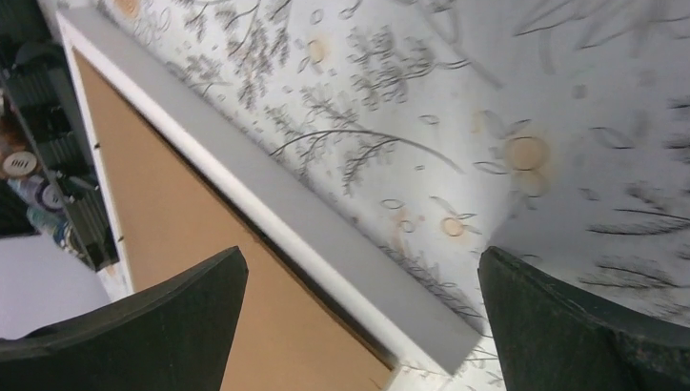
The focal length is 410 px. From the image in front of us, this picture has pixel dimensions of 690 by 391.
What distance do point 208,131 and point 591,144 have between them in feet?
0.605

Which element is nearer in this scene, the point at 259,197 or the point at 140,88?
the point at 259,197

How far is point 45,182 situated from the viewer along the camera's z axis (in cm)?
43.5

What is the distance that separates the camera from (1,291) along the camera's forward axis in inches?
29.24

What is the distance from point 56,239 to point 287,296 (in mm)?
377

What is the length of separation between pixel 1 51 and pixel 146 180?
0.202 meters

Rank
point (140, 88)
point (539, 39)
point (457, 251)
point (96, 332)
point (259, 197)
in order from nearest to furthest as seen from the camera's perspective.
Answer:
point (96, 332) < point (539, 39) < point (457, 251) < point (259, 197) < point (140, 88)

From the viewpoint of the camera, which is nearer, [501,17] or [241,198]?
[501,17]

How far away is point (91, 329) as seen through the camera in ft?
0.250

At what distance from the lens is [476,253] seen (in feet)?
0.498

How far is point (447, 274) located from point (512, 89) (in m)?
0.079

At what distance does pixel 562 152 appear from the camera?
11.6 centimetres

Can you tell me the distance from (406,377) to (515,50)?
130 millimetres

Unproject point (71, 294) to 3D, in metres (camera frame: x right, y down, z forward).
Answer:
(-0.529, 0.191, 0.811)

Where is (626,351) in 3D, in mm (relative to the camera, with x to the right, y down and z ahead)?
(45, 25, 63)

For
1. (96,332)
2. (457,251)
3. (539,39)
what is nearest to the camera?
(96,332)

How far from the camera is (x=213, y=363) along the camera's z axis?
0.388ft

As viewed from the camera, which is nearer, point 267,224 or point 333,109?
point 333,109

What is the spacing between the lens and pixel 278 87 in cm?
19.6

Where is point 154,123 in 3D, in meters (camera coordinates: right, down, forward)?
(-0.112, -0.042, 0.249)

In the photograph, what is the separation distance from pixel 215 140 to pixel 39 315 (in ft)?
2.591

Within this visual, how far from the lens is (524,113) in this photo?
0.120 metres

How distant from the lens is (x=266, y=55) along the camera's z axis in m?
0.193
